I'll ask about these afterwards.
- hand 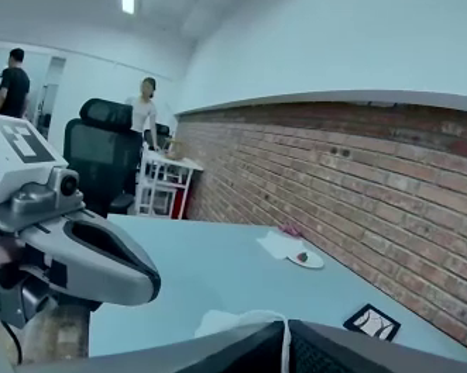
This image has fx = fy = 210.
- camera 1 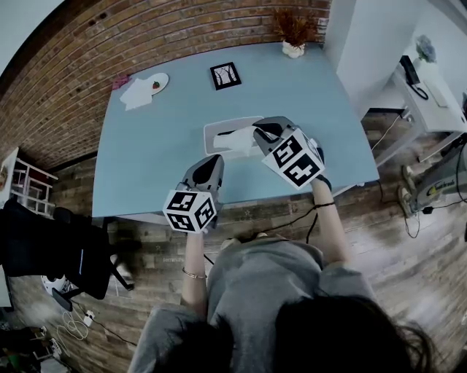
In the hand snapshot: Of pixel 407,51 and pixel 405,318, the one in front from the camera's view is pixel 405,318.
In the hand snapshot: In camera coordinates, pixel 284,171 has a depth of 120 centimetres.
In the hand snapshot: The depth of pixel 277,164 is 128 centimetres.
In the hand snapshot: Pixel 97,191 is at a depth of 128 centimetres.
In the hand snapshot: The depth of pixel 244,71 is 170 centimetres.
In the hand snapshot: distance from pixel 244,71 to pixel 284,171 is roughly 102 centimetres
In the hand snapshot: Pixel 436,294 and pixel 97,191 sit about 172 centimetres from each other.
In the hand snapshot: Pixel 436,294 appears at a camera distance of 40 centimetres.
